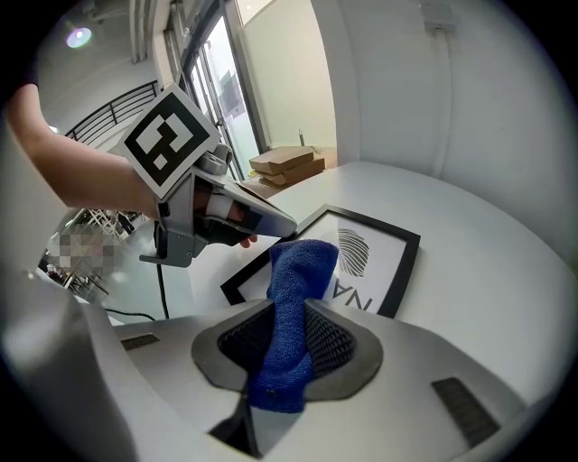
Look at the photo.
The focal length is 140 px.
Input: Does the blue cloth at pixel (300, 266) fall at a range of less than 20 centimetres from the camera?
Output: yes
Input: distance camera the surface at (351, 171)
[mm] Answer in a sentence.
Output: Measured from the camera, the surface at (351, 171) is 361 millimetres away.
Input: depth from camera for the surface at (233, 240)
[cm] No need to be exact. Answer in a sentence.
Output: The range from the camera to the surface at (233, 240) is 18 centimetres.
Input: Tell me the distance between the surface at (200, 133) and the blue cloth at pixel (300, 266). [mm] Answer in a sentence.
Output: The straight-line distance between the surface at (200, 133) and the blue cloth at pixel (300, 266) is 124 millimetres.
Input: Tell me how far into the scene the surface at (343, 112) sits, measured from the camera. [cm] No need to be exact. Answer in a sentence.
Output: The range from the camera to the surface at (343, 112) is 37 centimetres.
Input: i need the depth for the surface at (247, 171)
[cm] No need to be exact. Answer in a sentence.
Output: The distance between the lens and the surface at (247, 171) is 178 centimetres.
